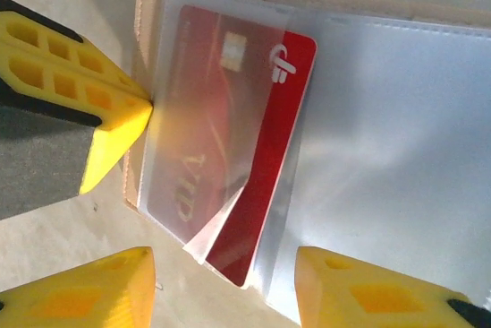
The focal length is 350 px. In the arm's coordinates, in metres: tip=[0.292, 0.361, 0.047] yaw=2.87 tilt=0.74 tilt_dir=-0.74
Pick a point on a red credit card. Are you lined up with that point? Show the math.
Red credit card: pixel (233, 250)
Going straight down, the gripper lands at: (278, 230)
Gap right in the picture: about -0.015 m
Gap up in the picture: about -0.010 m
Picture right, in the arm's axes = (cos(yaw), sin(yaw)) = (cos(2.87), sin(2.87)) = (-0.963, 0.268)
Picture up, in the arm's axes = (-sin(yaw), cos(yaw)) = (-0.268, -0.963)
Move = gap right * picture right + gap up * picture up = -0.015 * (-0.963, 0.268) + (-0.010) * (-0.268, -0.963) = (0.017, 0.006) m
Goal = tip + move = (0.292, 0.361) + (0.017, 0.006) = (0.309, 0.367) m
Length of the move = sqrt(0.017^2 + 0.006^2) = 0.018 m
Lined up (within 0.02 m)? 0.018 < 0.02, so yes
